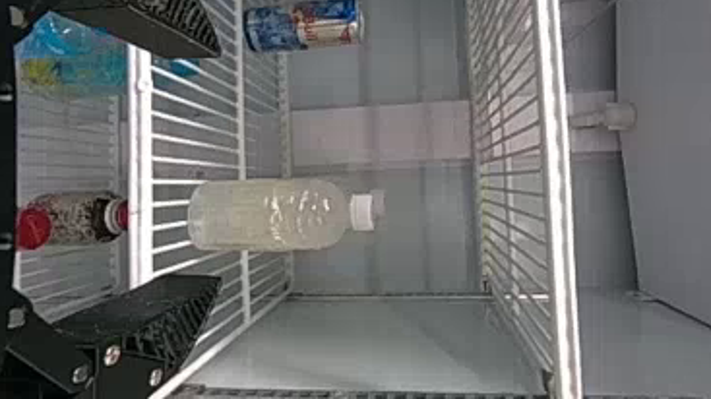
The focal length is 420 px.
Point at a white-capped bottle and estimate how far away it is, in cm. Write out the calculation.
Location: (266, 215)
Edges: (188, 218), (382, 212)
Apparent size = sqrt((382 - 188)^2 + (218 - 212)^2) = 194 px
Real size ≈ 15.7 cm
Distance = focal length * real size / apparent size = 420 * 15.7 / 194 = 34.0 cm
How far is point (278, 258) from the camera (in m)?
0.63
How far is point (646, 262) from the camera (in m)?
0.53
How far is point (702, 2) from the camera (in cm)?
40.6
